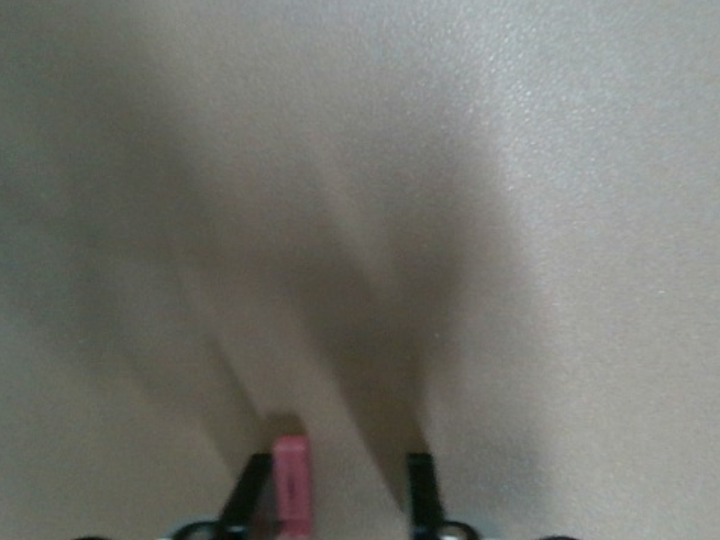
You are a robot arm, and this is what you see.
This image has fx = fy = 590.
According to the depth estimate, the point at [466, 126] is 13.5 cm from the camera.
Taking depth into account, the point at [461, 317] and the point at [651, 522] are 7.6 cm apart.
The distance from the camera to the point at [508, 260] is 14.1 cm.
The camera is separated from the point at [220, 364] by 15.2 cm.
